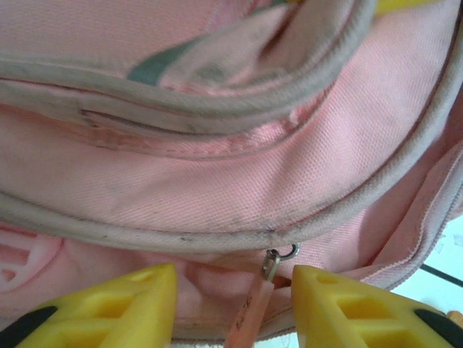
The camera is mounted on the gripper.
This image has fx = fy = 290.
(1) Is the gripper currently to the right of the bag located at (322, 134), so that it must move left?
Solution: no
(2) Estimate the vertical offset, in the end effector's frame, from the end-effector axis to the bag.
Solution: up by 4.7 centimeters
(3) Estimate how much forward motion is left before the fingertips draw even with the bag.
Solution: approximately 0.8 centimeters
